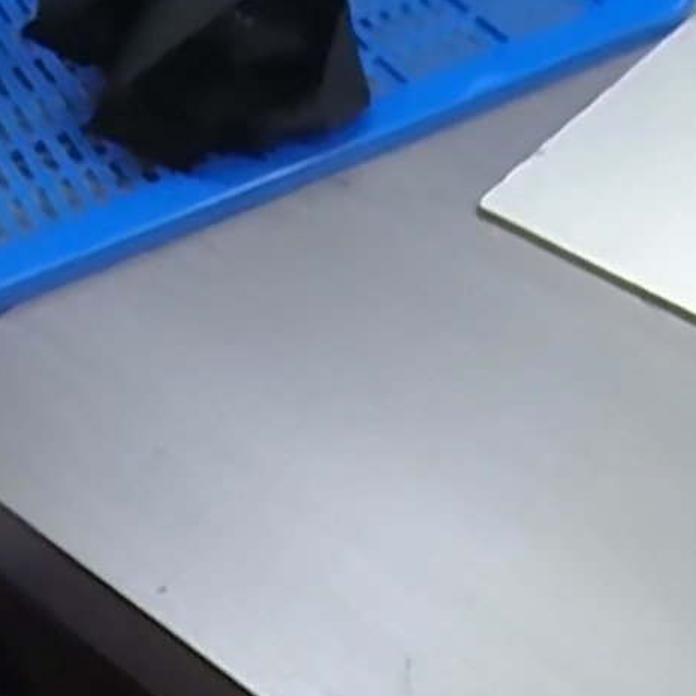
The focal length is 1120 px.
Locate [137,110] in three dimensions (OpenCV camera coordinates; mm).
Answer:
(-125, -141, 661)

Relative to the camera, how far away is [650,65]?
0.73m

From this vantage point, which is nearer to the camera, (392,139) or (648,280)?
(648,280)

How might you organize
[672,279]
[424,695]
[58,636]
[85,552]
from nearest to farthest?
[424,695]
[85,552]
[672,279]
[58,636]

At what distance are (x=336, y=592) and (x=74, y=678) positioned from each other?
0.37m

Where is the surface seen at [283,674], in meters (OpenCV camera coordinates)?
(-0.028, 0.143, 0.485)

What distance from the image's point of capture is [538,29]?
761mm

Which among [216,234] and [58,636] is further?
[58,636]

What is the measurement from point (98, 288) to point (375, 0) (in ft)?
1.05

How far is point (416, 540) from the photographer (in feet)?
1.73

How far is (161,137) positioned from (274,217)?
0.312 ft

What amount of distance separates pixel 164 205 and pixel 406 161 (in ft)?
0.49

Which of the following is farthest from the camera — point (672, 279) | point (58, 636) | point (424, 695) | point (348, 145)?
point (58, 636)

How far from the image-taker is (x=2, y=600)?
71.5 centimetres

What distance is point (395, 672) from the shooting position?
1.587 feet

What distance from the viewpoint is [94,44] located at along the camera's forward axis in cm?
68.9

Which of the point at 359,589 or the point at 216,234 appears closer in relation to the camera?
the point at 359,589

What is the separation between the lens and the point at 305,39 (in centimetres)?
67.6

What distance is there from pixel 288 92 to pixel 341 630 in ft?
1.12

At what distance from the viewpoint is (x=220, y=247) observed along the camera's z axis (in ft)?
2.06

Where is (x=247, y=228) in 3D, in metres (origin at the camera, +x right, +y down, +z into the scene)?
(-0.057, -0.068, 0.638)

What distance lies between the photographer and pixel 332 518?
53.9 cm

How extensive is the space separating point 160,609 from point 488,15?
47.6 centimetres
